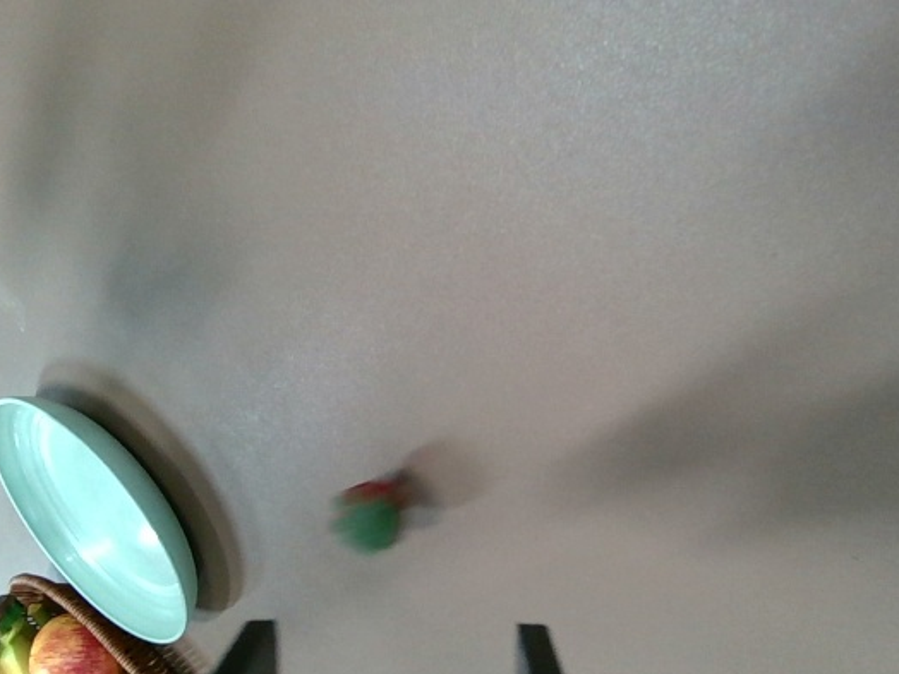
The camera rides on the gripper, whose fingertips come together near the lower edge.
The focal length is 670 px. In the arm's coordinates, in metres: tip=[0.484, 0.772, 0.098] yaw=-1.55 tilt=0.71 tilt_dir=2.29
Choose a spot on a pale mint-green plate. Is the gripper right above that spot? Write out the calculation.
Pale mint-green plate: pixel (86, 498)
Going straight down, the gripper lands at: (564, 458)
Error right in the picture ~ -0.340 m
Error up in the picture ~ -0.155 m
Picture right, in the arm's axes = (cos(yaw), sin(yaw)) = (cos(-1.55), sin(-1.55)) = (0.021, -1.000)
Picture up, in the arm's axes = (-sin(yaw), cos(yaw)) = (1.000, 0.021)
Move = error right * picture right + error up * picture up = -0.340 * (0.021, -1.000) + (-0.155) * (1.000, 0.021) = (-0.162, 0.337) m
Goal = tip + move = (0.484, 0.772) + (-0.162, 0.337) = (0.322, 1.109) m
Distance to move = sqrt((-0.162)**2 + 0.337**2) = 0.374 m
Lined up (within 0.02 m)? 0.374 >= 0.02, so no
